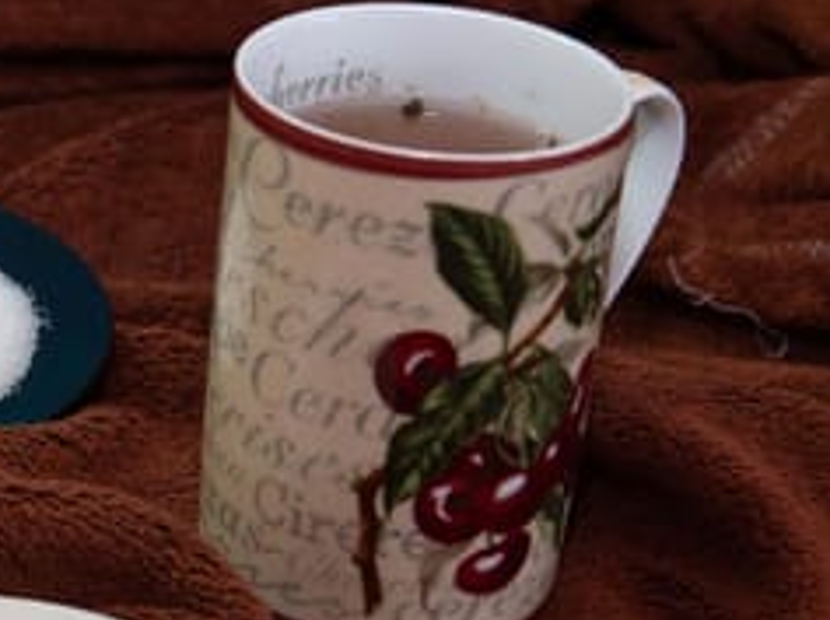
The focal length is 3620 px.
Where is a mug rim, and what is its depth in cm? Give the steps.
Position in the image: (425, 155)
Opposite edges: (232, 89), (632, 117)
Span in pixels = √((632 - 232)² + (117 - 89)²) = 401 px
Physical span ≈ 7.8 cm
Distance from the camera = focal length × physical span / span in pixels = 3620 × 7.8 / 401 = 70.4 cm
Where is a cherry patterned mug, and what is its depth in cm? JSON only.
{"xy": [418, 313], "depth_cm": 71.2}
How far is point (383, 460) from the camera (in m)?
0.730
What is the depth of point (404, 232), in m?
0.705
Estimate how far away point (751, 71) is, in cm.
98.7
